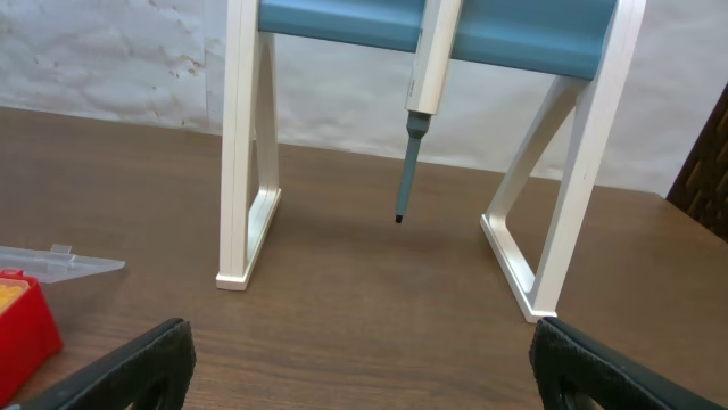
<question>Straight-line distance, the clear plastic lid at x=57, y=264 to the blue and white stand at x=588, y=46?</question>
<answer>Roughly 18.0 inches</answer>
